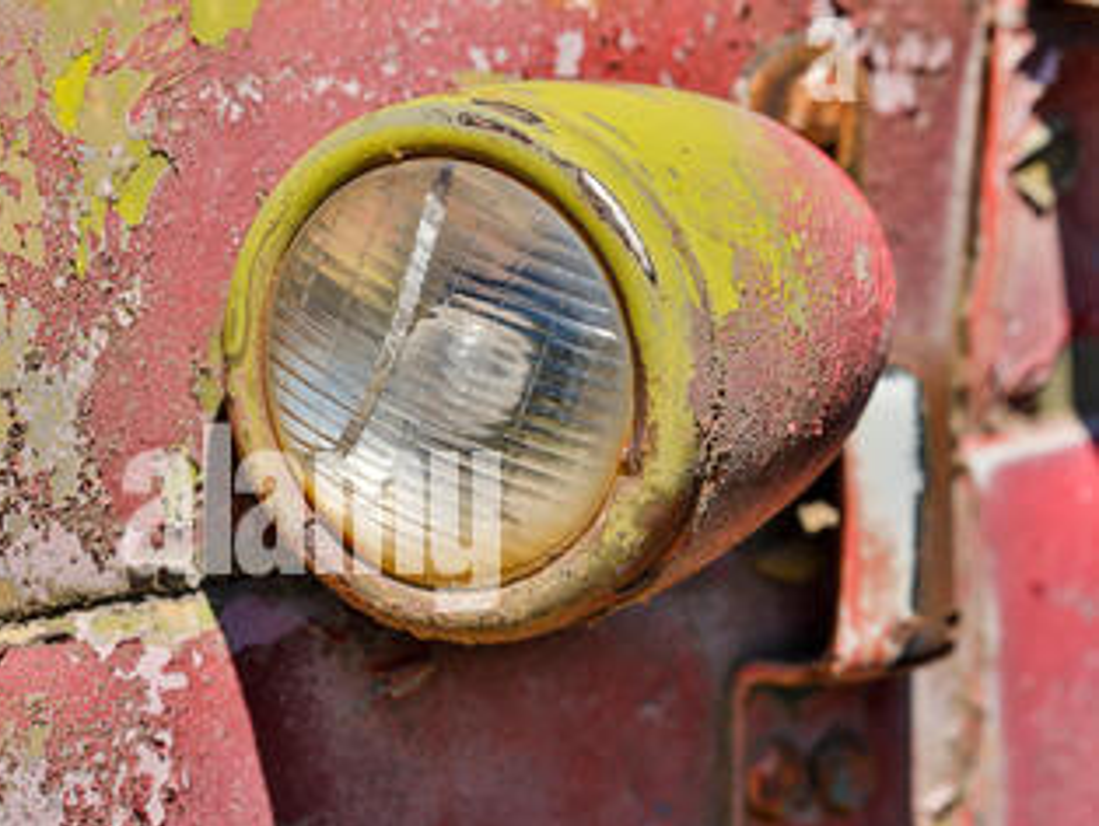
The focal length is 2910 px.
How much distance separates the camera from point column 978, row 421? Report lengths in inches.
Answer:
58.9 inches.
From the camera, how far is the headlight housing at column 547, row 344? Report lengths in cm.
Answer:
114.5 centimeters.
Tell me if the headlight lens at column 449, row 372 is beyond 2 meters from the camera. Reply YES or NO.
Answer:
NO.
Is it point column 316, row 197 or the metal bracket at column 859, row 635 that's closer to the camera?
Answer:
Point column 316, row 197.
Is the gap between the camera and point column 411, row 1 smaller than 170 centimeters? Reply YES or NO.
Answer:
YES.
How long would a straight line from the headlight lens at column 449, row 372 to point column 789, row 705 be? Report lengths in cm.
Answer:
40.2 centimeters.
